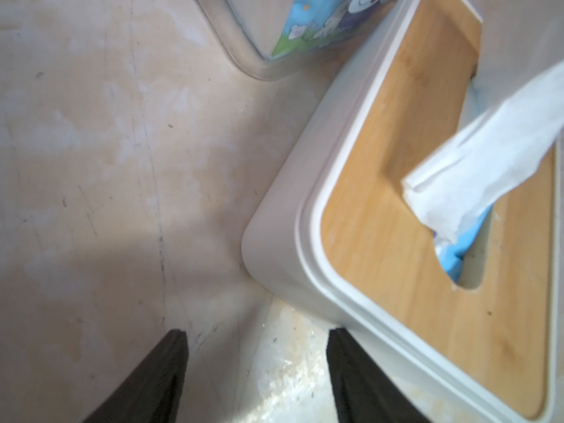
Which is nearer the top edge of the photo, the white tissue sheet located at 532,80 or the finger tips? the white tissue sheet located at 532,80
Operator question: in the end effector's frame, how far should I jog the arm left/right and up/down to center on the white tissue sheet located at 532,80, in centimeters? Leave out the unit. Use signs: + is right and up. (8.8, 8.8)
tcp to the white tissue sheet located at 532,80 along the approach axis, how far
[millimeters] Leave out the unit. 23
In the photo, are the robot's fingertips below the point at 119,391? no
